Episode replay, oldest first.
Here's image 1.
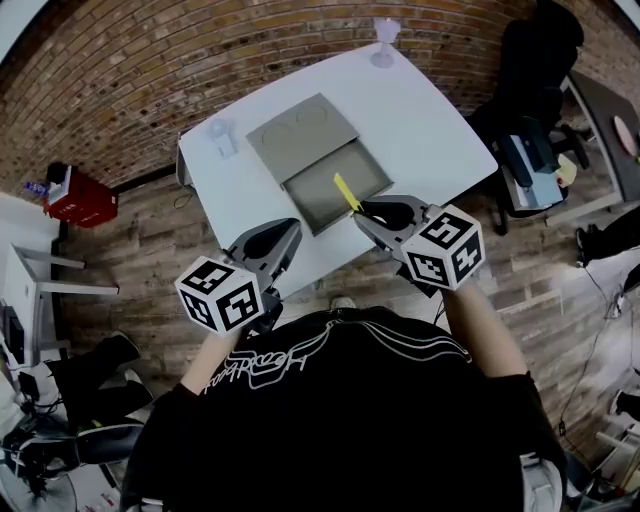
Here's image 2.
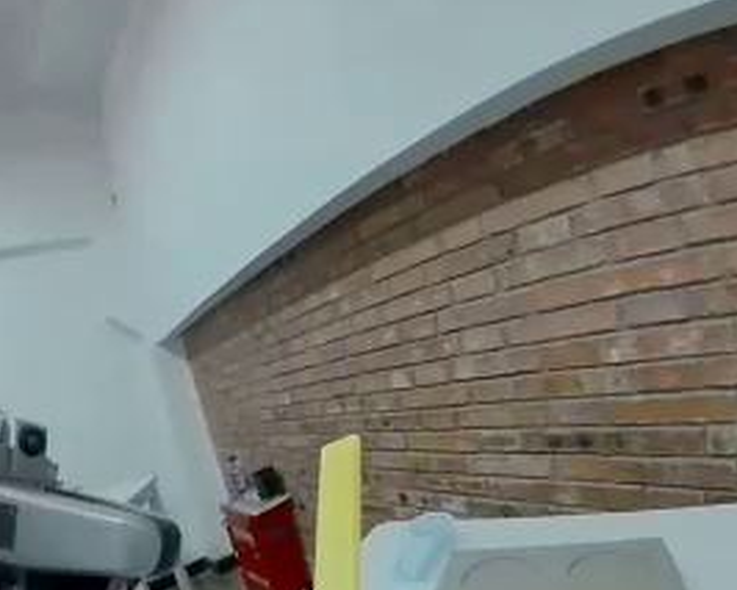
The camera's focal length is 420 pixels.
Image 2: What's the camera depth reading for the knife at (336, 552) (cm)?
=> The camera is 10.2 cm from the knife at (336, 552).
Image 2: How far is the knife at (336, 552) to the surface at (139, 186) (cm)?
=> approx 217.6 cm
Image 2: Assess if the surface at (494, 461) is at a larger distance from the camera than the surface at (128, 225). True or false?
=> false
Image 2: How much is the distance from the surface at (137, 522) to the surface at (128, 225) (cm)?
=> Roughly 231.0 cm in a straight line.
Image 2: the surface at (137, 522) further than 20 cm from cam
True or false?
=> false
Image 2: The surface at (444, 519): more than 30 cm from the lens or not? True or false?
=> true
